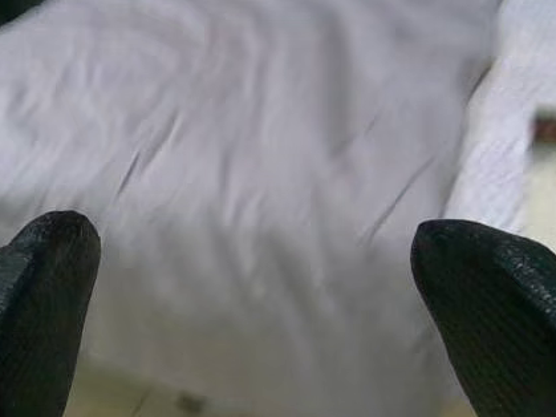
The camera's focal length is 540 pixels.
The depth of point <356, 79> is 82.2 centimetres.
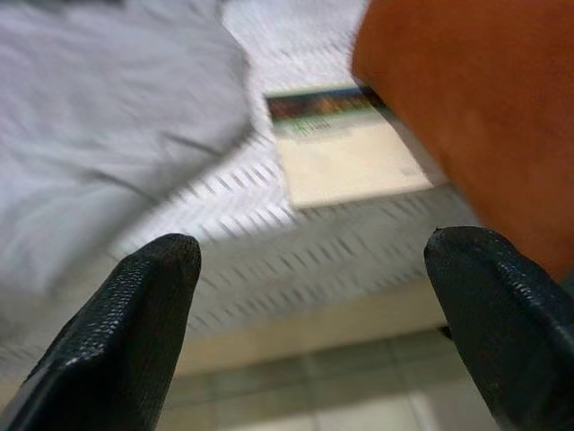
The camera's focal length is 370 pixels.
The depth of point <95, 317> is 6.1 centimetres.
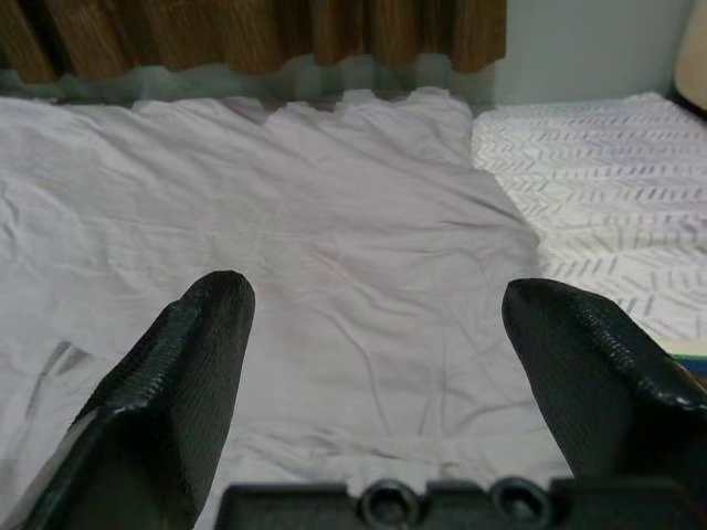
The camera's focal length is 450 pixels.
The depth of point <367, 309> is 45.9 centimetres.
